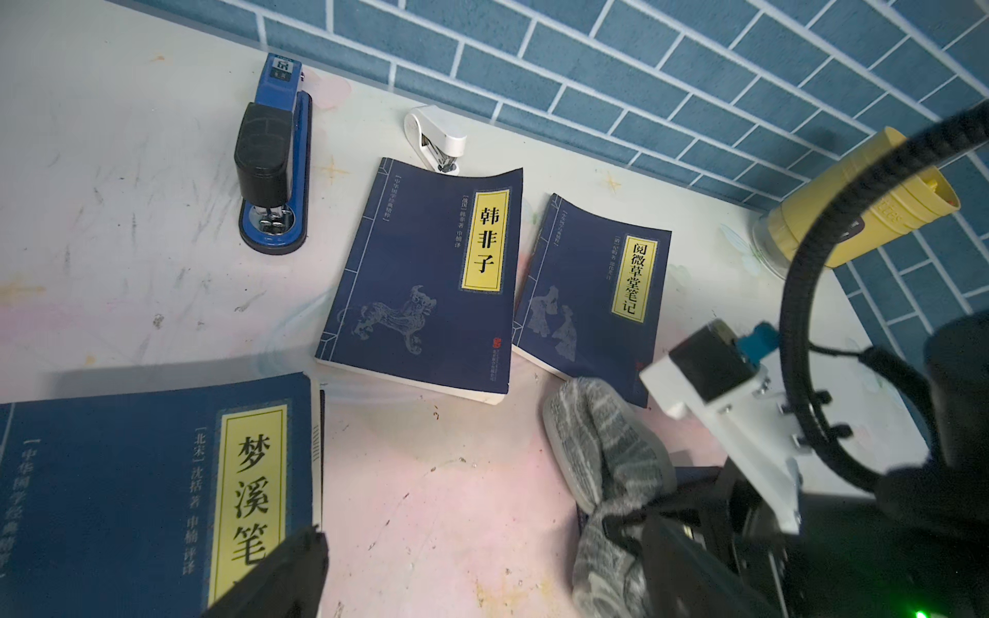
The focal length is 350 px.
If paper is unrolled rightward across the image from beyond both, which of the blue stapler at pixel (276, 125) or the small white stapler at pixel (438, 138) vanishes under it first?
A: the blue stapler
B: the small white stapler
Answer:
A
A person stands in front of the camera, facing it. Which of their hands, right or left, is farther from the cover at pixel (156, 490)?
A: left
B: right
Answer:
A
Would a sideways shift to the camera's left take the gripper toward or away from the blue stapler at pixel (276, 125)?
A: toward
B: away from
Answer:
A
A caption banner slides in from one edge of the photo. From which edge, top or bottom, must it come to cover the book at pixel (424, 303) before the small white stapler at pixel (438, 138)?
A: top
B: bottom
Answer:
B
